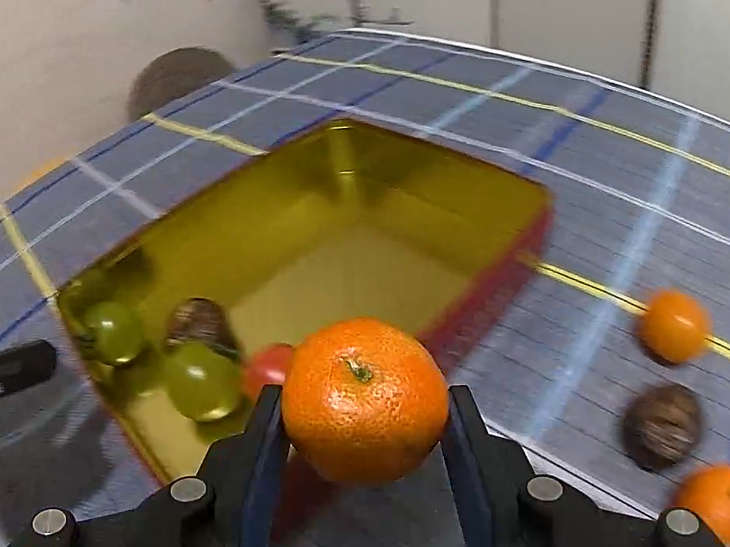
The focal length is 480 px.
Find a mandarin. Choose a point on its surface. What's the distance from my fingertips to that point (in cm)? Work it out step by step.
Where the fingertips would meet: at (366, 407), depth ≈ 12.9 cm
Mandarin: at (365, 399), depth ≈ 9.9 cm
Ahead = object depth - fingertip depth = 9.9 - 12.9 = -3.0 cm
Right of the fingertips ≈ -0.1 cm
Down from the fingertips ≈ -1.1 cm
Total distance = sqrt(ahead^2 + right^2 + down^2) = sqrt((-3.0)^2 + (-0.1)^2 + (-1.1)^2) = 3.2 cm
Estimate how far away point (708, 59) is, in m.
0.586
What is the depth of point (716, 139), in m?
0.365
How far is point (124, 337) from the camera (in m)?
0.235
